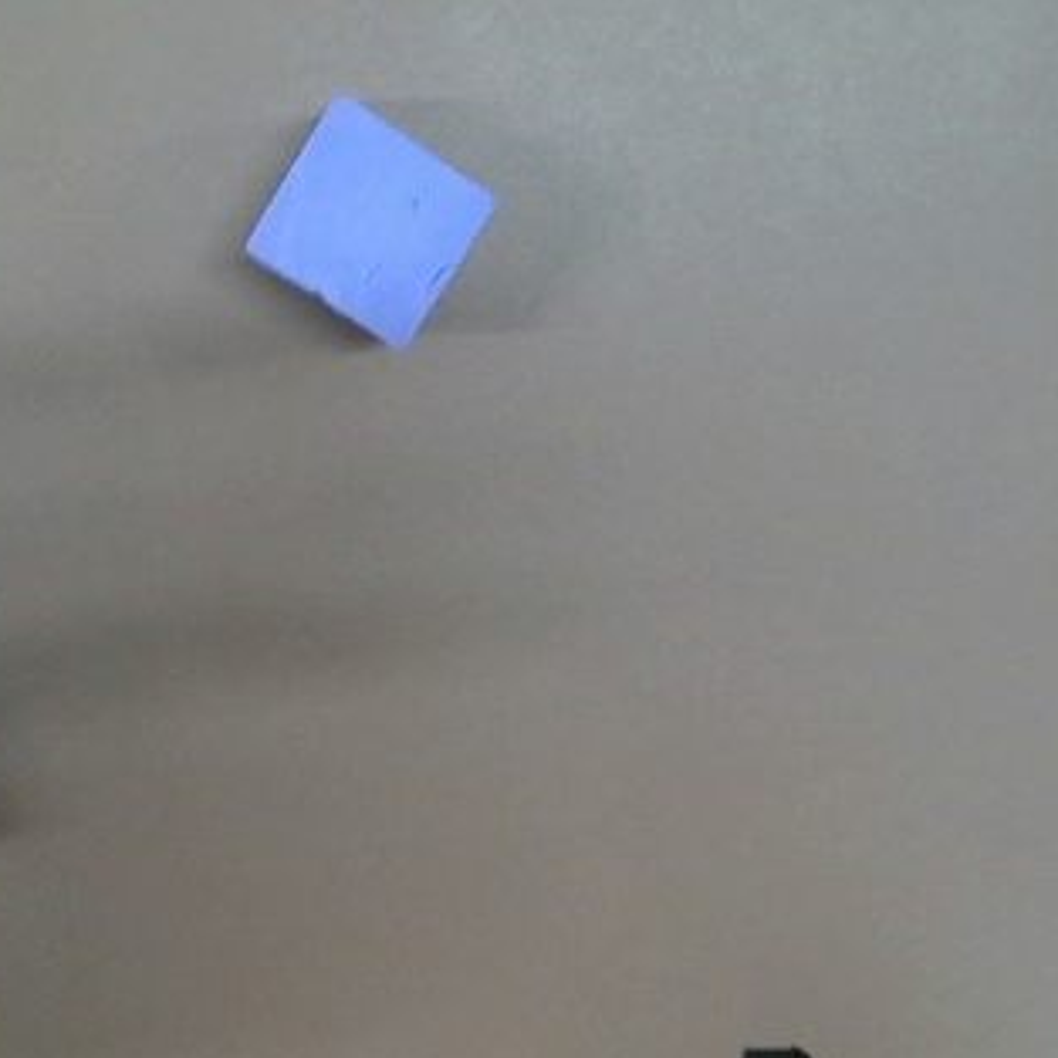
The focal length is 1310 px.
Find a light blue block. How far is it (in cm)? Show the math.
Pixel: (366, 224)
Opposite edges: (291, 172), (454, 274)
Apparent span = sqrt((454 - 291)**2 + (274 - 172)**2) = 192 px
Real span ~ 6.1 cm
Distance = focal length * real span / apparent span = 1310 * 6.1 / 192 = 41.6 cm
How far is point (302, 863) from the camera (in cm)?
54.3
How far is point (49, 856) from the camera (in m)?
0.542
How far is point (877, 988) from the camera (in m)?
0.564
